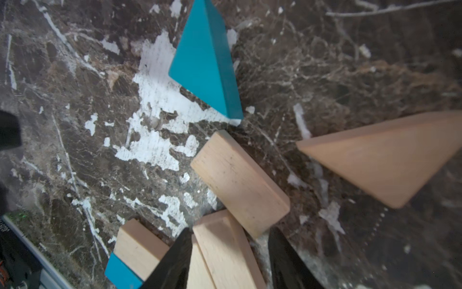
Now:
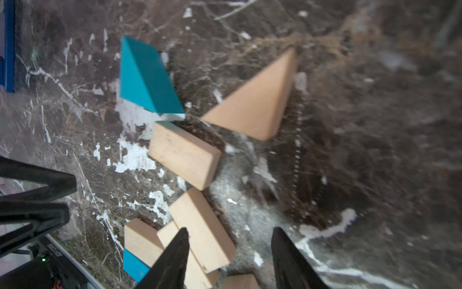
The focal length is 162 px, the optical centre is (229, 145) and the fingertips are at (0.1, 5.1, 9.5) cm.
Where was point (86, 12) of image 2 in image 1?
out of view
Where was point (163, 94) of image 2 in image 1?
[231, 90]
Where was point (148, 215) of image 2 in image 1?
[152, 220]
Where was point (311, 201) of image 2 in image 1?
[381, 265]
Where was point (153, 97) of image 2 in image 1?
[225, 95]
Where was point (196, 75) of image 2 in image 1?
[275, 77]
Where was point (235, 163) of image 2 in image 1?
[296, 197]
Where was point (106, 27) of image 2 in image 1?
out of view
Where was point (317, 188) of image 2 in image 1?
[394, 254]
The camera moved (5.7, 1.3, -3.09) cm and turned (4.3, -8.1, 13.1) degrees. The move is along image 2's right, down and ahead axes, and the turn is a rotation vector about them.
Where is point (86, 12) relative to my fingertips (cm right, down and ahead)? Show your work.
In image 1: out of view, so can't triangulate
Depth ≈ 17.1 cm
Right of the camera ≈ -15.1 cm
Down from the camera ≈ -13.1 cm
Offset = (right, down, depth) - fingertips = (-15.1, -13.1, 17.1) - (0.1, 5.1, 9.5) = (-15.2, -18.2, 7.6) cm
Between the fingers? no
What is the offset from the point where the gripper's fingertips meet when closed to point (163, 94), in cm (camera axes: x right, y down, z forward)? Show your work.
In image 1: (231, 90)
Lens distortion: small
Corrected for the turn = (231, 90) rotated by (-4.3, 8.1, -13.1) degrees = (243, 101)
Shift in x = 243 - 163 = 80 px
Pixels from centre = 243 - 229 = 14 px
Depth = (focal length * move right - pixels from centre * move ahead) / shift = (162 * 5.7 - 14 * (-3.09)) / 80 = (923.4 - (-43.26)) / 80 = 966.66 / 80 = 12.1 cm
Right of the camera ≈ -4.9 cm
Down from the camera ≈ -3.5 cm
Offset = (right, down, depth) - fingertips = (-4.9, -3.5, 12.1) - (0.1, 5.1, 9.5) = (-5.0, -8.6, 2.6) cm
Between the fingers? no
